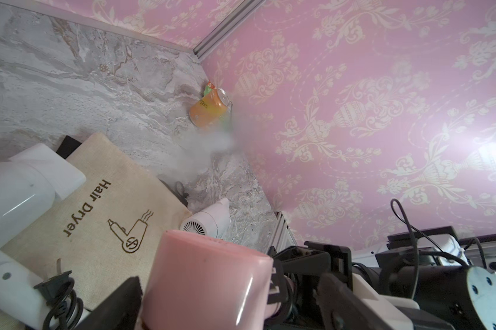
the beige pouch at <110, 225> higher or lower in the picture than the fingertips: higher
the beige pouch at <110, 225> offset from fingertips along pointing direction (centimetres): 17.9
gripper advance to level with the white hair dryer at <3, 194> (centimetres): 9.9
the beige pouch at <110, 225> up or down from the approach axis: down
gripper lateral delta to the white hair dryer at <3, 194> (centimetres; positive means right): -22.0
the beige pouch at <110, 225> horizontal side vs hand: left
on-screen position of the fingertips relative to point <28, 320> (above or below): above
